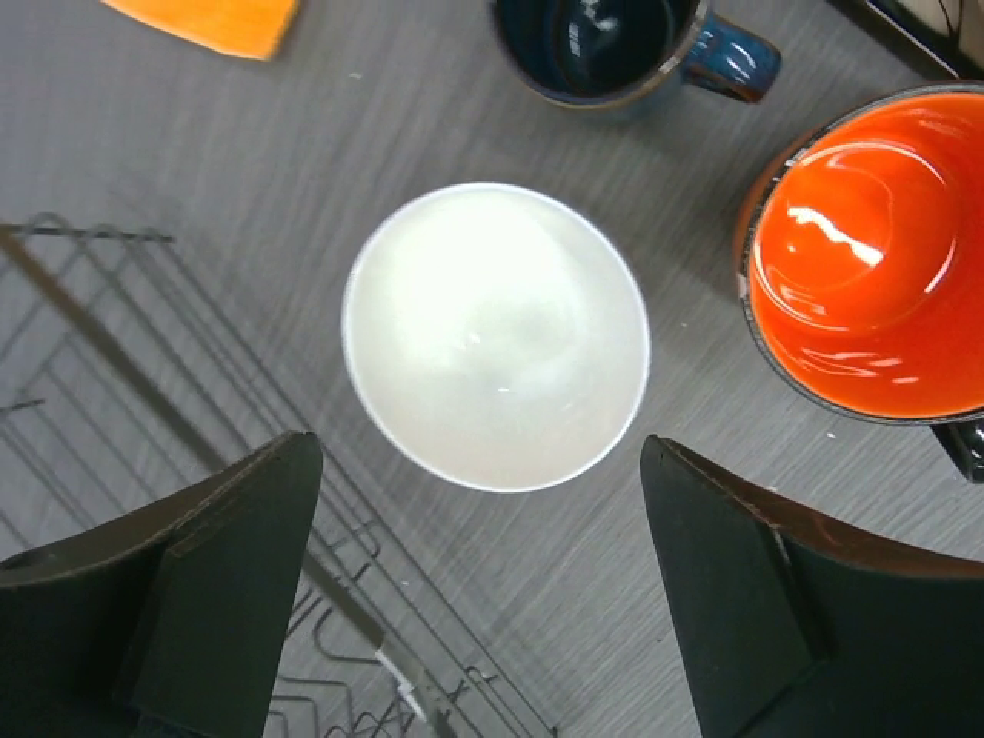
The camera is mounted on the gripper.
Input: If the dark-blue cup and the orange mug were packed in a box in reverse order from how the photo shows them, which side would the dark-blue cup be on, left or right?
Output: right
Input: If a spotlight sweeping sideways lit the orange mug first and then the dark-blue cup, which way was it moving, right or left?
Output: left
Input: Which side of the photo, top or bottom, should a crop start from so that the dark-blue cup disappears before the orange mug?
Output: top
